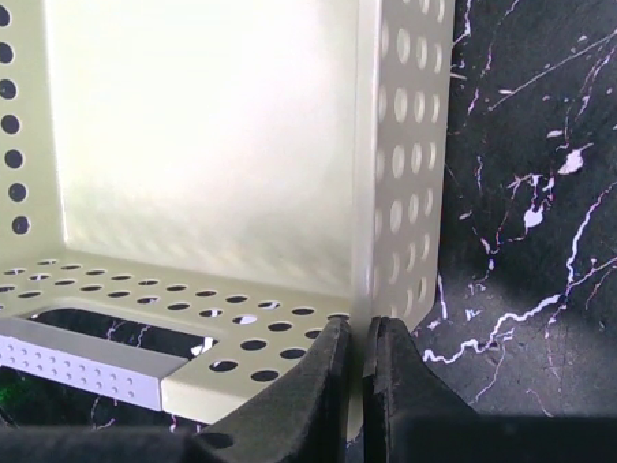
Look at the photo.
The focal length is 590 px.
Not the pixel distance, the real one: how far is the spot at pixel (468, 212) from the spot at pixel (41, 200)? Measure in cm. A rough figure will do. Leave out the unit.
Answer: 20
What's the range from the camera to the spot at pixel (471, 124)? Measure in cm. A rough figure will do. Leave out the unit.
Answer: 20
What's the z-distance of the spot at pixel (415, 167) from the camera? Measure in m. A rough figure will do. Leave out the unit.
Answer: 0.17
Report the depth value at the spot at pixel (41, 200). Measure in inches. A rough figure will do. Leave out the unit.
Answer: 11
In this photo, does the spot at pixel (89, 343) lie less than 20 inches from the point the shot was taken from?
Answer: Yes
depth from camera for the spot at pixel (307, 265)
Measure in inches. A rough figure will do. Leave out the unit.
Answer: 9
